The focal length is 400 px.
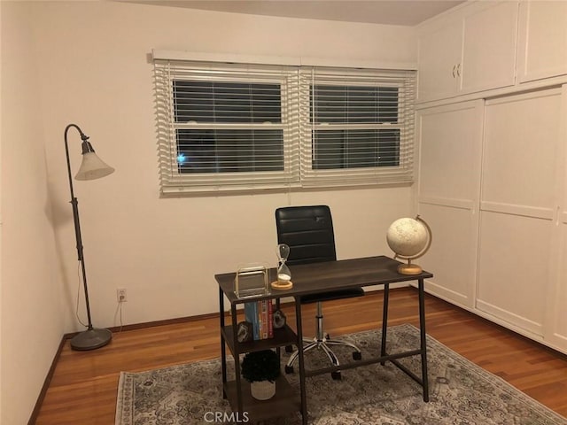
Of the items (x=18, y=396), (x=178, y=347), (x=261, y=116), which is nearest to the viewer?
(x=18, y=396)

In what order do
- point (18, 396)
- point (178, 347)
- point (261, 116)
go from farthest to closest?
1. point (261, 116)
2. point (178, 347)
3. point (18, 396)

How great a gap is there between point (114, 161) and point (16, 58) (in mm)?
971

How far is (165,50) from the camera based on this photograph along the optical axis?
3.18 m

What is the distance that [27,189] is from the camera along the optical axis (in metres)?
2.46

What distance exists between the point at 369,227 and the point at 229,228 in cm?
144

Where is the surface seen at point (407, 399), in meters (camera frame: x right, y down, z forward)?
(0.71, 1.08, 2.31)

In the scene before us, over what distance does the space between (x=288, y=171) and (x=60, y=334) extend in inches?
89.9

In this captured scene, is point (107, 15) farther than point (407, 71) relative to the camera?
No

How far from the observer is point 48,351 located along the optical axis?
2658 millimetres

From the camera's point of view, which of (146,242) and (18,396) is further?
(146,242)

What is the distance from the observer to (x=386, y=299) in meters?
2.68

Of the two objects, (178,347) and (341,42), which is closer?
(178,347)

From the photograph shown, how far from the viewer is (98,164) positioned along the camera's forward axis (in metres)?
2.75

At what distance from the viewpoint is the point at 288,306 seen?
3.83 meters

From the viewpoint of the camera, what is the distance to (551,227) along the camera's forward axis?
2.73 metres

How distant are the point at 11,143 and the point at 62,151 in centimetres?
89

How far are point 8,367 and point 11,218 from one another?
75cm

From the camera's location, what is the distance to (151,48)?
320 cm

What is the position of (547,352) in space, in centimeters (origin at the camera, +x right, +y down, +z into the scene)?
(184, 98, 280)

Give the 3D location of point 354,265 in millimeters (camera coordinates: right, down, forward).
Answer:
(438, 324, 2467)

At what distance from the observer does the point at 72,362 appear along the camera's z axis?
284 centimetres

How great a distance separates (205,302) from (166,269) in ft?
1.53
